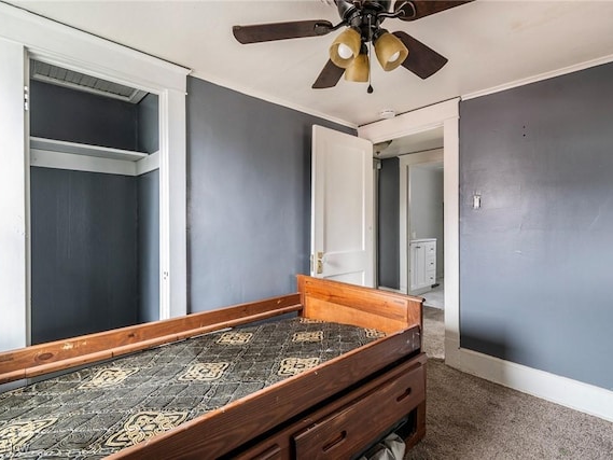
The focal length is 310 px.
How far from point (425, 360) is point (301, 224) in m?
1.49

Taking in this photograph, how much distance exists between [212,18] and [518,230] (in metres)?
2.38

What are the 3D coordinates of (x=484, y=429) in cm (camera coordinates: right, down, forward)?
(105, 118, 180)

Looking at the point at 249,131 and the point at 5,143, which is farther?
the point at 249,131

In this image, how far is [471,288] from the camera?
97.0 inches

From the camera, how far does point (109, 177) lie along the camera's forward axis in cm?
266

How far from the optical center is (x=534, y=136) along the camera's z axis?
2.15m

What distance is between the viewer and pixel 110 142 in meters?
2.67

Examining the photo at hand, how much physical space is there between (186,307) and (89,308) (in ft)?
3.67

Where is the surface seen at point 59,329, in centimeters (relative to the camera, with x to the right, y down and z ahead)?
(-192, 77, 247)

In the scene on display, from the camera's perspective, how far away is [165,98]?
78.2 inches

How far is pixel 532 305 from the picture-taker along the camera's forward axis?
217 cm

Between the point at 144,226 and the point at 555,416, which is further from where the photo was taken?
the point at 144,226

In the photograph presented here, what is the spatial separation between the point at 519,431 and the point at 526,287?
0.94 metres

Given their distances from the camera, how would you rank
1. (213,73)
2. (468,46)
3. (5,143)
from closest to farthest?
(5,143) → (468,46) → (213,73)

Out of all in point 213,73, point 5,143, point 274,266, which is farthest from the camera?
point 274,266

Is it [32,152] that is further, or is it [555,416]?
[32,152]

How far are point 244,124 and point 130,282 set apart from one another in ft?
5.63

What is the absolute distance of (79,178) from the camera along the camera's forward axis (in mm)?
2537

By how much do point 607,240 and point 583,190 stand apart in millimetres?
346

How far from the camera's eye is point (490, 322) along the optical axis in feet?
7.76

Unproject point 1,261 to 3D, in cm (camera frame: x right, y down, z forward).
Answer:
(-140, 14, 146)

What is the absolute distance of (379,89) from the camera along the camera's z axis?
91.6 inches
